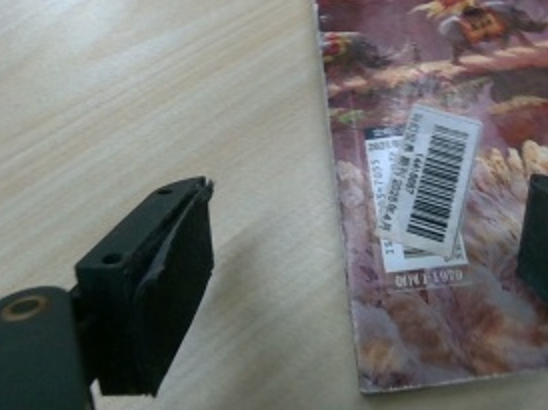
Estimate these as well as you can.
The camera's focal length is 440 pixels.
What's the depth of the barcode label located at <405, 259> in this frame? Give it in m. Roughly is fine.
0.11
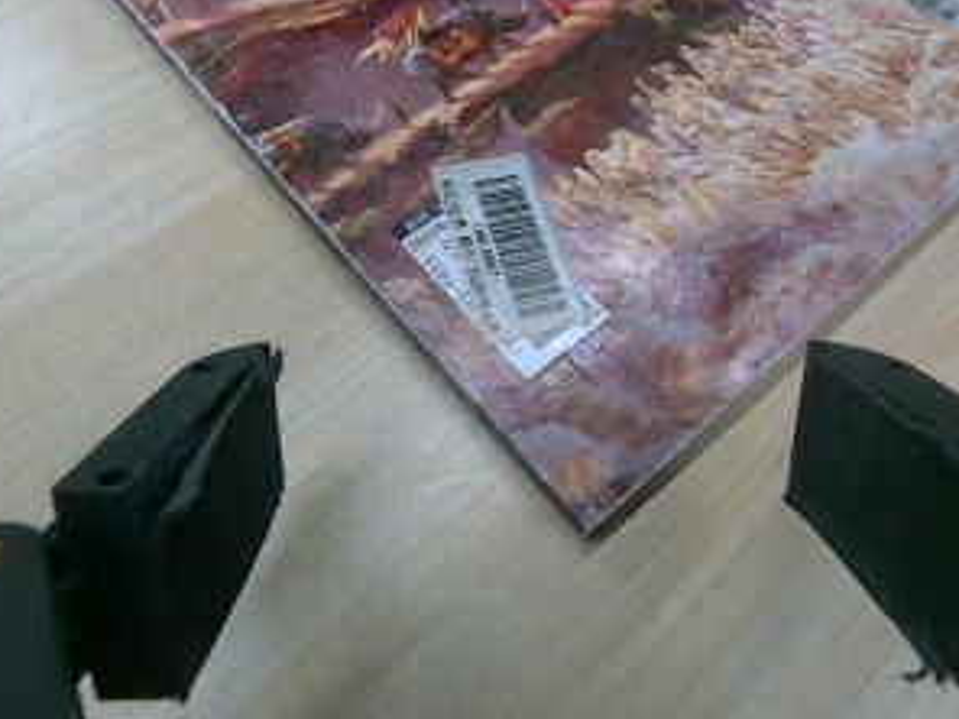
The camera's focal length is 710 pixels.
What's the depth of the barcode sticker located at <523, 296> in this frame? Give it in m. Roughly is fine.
0.13
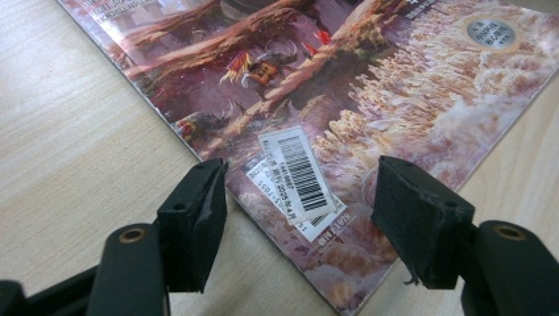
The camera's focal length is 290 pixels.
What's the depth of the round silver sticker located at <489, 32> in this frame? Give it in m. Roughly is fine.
0.16
